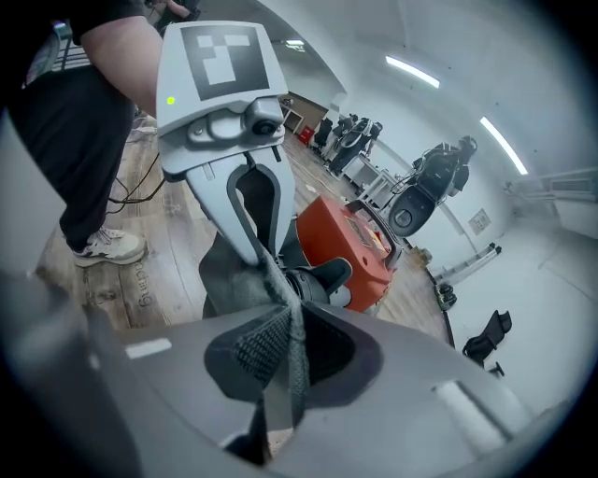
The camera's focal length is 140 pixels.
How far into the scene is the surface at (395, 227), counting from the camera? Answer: That's 41.0 in.
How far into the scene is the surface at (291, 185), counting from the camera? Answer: That's 5.5 in.
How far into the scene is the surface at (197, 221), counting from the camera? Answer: That's 20.8 in.
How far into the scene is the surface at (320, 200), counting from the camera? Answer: That's 8.4 in.
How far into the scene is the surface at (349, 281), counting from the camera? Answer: That's 6.8 in.
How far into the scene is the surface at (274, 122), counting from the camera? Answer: That's 3.4 in.
